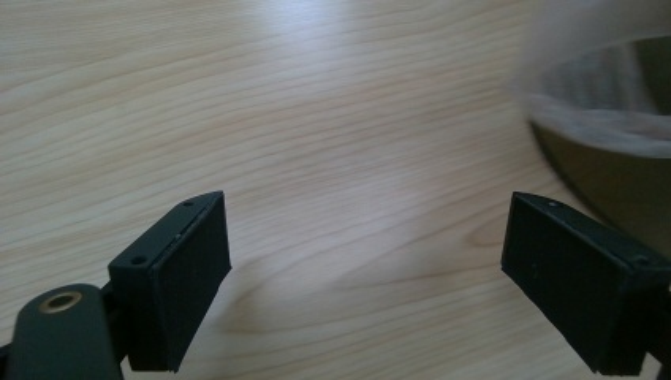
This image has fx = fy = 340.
**How far does the surface at (382, 114) lie from the point of view of this shot?
(A) 151 mm (B) 316 mm**
(A)

**What's the distance to the surface at (117, 81) from the camera position?
(A) 105 mm (B) 153 mm**
(B)

**Compared to the surface at (38, 154), how much farther from the lens is the surface at (238, 38)?
(A) 36 mm (B) 64 mm**
(A)

**Tell me the distance from the viewpoint to the surface at (276, 94).
(A) 320 mm (B) 153 mm (C) 667 mm**
(B)

**From this vantage point, how far off is the surface at (75, 41)?
(A) 266 mm (B) 163 mm (C) 433 mm**
(B)

**How far off is the surface at (109, 24) from whoever took this picture?
(A) 170 mm (B) 82 mm**
(A)

